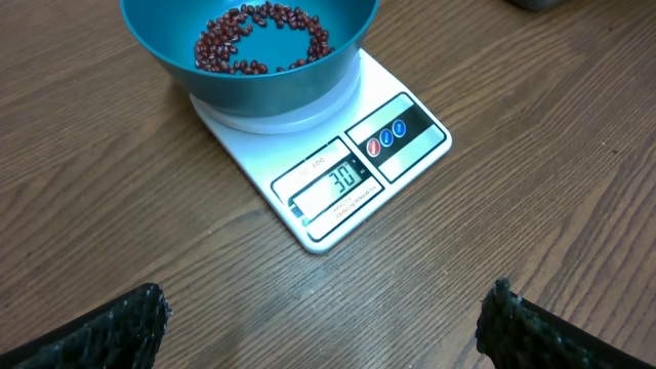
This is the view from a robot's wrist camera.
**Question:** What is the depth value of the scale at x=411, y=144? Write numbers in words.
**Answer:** Ten inches

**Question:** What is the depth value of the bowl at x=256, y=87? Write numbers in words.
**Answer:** Eight inches

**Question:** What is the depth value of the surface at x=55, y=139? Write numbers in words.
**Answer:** Eleven inches

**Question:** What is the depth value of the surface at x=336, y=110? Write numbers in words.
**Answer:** Ten inches

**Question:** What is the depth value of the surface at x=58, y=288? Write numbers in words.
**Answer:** Nine inches

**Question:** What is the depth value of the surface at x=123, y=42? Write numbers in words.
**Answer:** Thirteen inches

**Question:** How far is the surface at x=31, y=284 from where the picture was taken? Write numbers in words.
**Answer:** Nine inches

